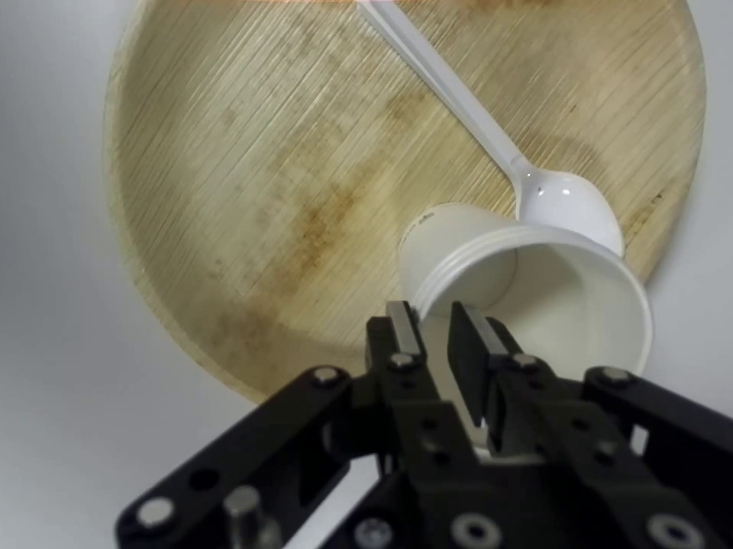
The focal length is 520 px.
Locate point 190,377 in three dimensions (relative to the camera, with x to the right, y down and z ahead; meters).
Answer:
(-0.103, 0.060, 0.300)

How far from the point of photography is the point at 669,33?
0.214 m

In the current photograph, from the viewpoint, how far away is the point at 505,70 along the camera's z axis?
0.782 feet

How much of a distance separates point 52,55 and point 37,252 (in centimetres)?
10.3

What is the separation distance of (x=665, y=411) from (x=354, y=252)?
0.554 ft

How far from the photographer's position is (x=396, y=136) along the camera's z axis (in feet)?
0.802

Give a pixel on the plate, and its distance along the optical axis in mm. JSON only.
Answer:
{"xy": [260, 176], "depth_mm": 242}

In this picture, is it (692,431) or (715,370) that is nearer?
(692,431)

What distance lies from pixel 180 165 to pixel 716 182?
10.63 inches

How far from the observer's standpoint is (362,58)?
0.231 m

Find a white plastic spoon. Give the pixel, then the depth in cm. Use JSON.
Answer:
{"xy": [459, 99], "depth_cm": 23.6}

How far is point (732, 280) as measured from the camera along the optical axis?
30.1cm

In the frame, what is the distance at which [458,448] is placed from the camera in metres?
0.089

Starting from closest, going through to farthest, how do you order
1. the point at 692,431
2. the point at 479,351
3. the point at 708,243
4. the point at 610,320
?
the point at 692,431
the point at 479,351
the point at 610,320
the point at 708,243

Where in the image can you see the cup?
[592,302]

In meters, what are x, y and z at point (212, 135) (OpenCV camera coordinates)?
(-0.070, -0.063, 0.232)

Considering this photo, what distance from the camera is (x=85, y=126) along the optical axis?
0.257m

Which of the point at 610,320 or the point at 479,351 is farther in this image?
the point at 610,320

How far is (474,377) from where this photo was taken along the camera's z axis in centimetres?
14.9

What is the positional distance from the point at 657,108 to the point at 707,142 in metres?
0.069
